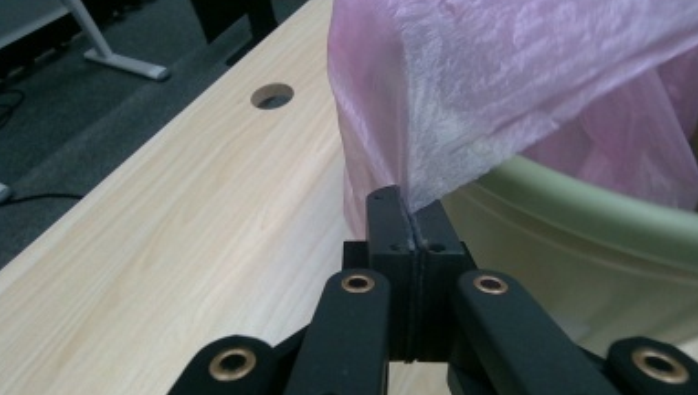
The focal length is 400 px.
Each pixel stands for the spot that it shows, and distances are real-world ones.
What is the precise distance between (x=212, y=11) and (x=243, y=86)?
3.919 ft

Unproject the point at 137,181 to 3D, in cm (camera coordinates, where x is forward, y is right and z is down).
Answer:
(39.1, -20.4, -1.5)

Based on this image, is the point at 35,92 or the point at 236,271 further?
the point at 35,92

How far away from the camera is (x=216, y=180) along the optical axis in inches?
15.01

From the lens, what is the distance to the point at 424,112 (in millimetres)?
97

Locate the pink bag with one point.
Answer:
(525,74)

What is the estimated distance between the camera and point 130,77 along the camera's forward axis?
1.790m

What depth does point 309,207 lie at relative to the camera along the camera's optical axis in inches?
13.74

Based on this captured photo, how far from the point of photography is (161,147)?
0.421m

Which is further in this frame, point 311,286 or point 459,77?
point 311,286

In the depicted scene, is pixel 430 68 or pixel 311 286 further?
pixel 311 286

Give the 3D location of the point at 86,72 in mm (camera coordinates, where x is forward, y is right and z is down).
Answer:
(1866, -1215, -582)

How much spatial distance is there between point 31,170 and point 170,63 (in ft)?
2.362

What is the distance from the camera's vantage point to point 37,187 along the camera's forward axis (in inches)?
55.37

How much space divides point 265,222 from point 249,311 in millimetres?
80

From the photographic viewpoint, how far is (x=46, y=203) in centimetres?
135.1

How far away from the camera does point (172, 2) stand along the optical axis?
2.263 metres

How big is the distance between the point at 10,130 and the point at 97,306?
1.800m
